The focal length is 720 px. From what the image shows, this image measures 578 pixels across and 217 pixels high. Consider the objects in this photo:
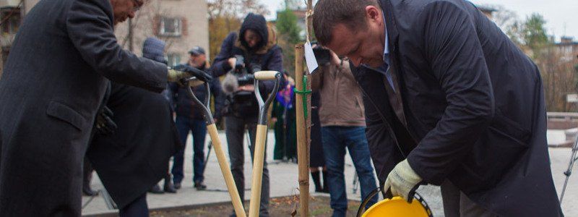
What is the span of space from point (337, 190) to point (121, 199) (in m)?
2.20

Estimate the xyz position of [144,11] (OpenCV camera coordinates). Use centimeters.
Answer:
(-401, -269, 1997)

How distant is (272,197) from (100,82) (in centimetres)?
431

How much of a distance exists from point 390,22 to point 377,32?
2.5 inches

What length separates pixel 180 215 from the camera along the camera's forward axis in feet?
22.6

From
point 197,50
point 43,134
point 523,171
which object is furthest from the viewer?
point 197,50

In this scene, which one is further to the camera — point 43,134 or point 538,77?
point 43,134

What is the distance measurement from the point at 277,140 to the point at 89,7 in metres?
9.04

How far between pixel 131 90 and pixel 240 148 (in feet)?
5.35

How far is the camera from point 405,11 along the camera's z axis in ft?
8.45

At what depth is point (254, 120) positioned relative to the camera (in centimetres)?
614

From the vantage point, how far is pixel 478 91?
238 cm

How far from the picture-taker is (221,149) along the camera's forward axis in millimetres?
3746

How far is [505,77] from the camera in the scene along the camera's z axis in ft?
8.44

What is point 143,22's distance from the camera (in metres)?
24.8

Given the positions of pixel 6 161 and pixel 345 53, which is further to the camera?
pixel 6 161

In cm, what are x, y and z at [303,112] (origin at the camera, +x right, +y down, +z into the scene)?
(8, 2, 366)

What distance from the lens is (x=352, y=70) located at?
3.04 meters

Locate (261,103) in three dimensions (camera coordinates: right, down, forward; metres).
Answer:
(-0.16, -0.03, 4.02)

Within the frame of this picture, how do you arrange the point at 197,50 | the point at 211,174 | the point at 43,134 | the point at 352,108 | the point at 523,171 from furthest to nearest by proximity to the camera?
the point at 211,174 → the point at 197,50 → the point at 352,108 → the point at 43,134 → the point at 523,171

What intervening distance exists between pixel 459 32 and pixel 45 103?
78.0 inches

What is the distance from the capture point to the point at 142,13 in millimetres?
17469

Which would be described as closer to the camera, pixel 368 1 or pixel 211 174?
pixel 368 1
